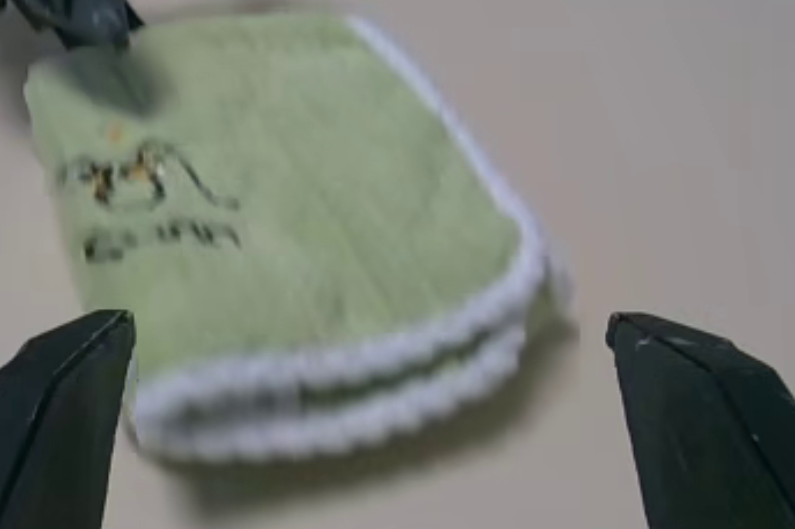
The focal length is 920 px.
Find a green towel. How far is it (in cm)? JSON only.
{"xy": [327, 266], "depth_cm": 23.7}
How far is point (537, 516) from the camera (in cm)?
20.8
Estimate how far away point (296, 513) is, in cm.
20.6
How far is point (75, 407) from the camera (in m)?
0.103
